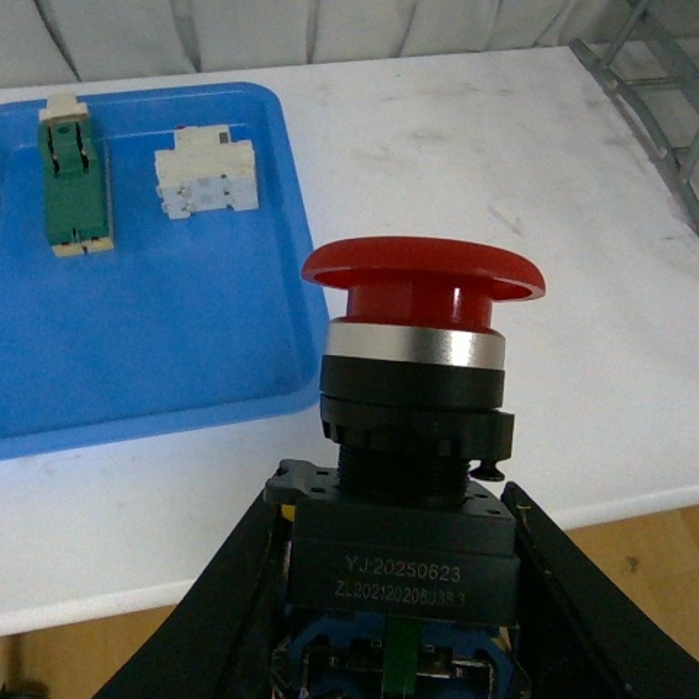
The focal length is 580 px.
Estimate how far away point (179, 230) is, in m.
0.456
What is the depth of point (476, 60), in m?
0.598
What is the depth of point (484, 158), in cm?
52.4
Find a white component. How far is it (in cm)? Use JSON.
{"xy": [208, 174], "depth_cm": 43.8}
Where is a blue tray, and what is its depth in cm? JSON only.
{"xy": [187, 328], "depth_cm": 41.1}
